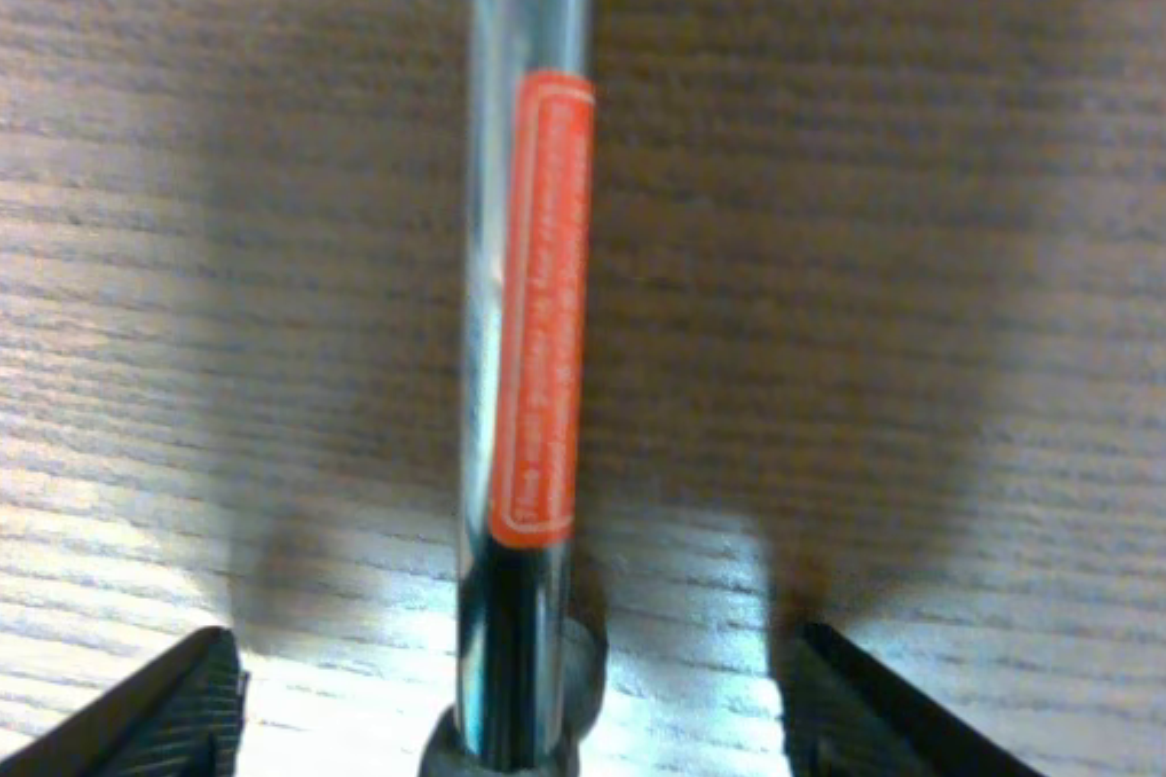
Please tell me how long the orange-red label located at (534, 445) is. Give it in millimeters.
Answer: 35 millimetres
How far do you reckon the shiny metal bar located at (500, 647) is from the orange-red label located at (534, 445)? Give it in millimeters.
Answer: 17 millimetres
